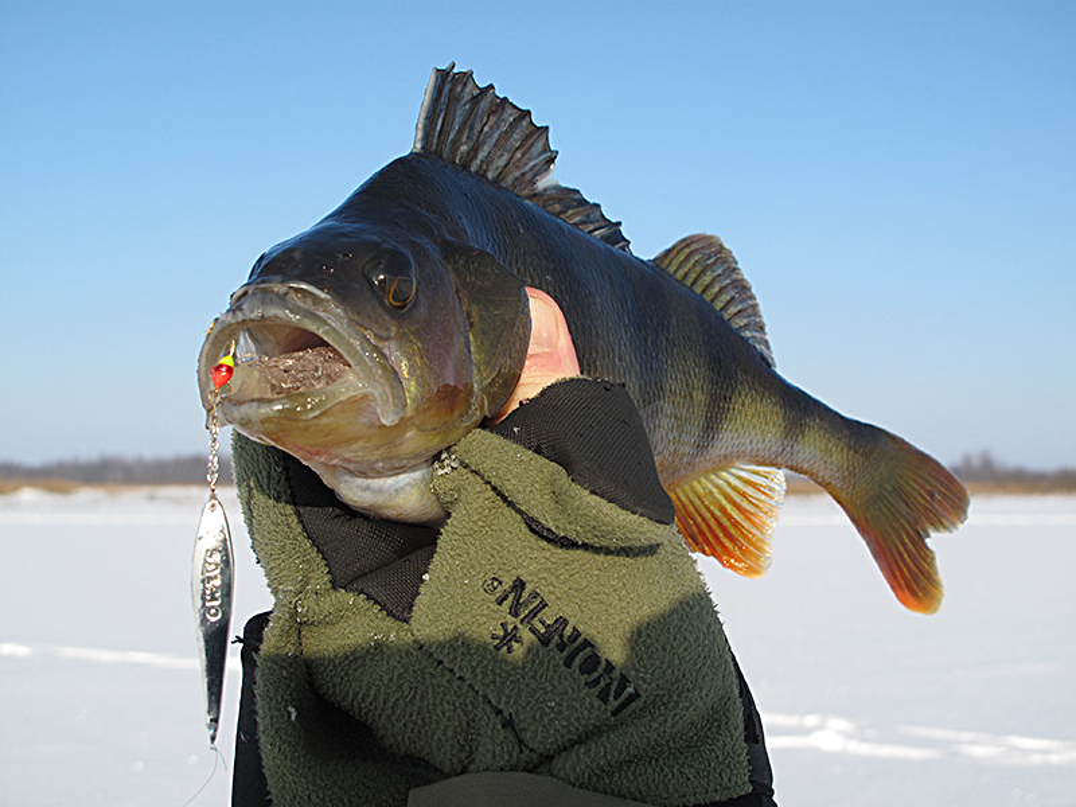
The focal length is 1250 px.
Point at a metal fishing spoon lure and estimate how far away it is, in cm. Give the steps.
Position in the image: (213, 572)
Endpoints: (210, 744), (229, 354)
Apparent span = √((229 - 210)² + (744 - 354)²) = 390 px
True span ≈ 9.4 cm
Depth = focal length · true span / apparent span = 1250 · 9.4 / 390 = 30.1 cm
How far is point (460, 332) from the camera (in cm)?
32.8
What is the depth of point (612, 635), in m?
0.30
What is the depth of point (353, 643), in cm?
32.3
